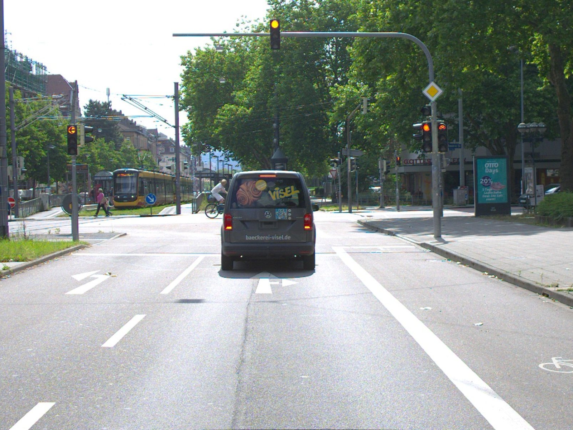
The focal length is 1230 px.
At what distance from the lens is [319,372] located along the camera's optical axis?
10.2m

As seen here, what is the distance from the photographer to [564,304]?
16121 millimetres

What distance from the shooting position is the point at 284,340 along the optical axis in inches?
484

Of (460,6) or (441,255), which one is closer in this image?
(441,255)

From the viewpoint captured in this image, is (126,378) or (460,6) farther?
(460,6)

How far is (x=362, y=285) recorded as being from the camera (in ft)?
62.7

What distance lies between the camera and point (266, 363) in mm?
10784

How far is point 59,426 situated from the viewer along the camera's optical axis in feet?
26.0

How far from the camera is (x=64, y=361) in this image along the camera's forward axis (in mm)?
10833

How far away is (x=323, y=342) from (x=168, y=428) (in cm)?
435

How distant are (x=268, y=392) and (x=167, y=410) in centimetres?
104

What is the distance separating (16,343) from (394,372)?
13.2ft

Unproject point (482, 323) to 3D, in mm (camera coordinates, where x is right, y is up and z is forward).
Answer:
(2224, -1216, 13876)

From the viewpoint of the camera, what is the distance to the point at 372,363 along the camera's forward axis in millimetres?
10942

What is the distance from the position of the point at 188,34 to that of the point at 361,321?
797 inches

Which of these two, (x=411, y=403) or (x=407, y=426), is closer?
(x=407, y=426)

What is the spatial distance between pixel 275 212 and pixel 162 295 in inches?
192

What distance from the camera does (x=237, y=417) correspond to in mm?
8262

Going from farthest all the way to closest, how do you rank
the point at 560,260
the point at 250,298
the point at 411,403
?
1. the point at 560,260
2. the point at 250,298
3. the point at 411,403

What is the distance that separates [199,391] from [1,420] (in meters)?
1.70

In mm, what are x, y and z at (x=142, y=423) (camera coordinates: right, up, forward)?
(-946, -1360, 8092)

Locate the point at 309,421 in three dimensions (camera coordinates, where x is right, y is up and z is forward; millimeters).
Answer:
(153, -1349, 8089)

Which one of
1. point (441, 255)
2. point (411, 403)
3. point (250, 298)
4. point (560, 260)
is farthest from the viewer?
point (441, 255)
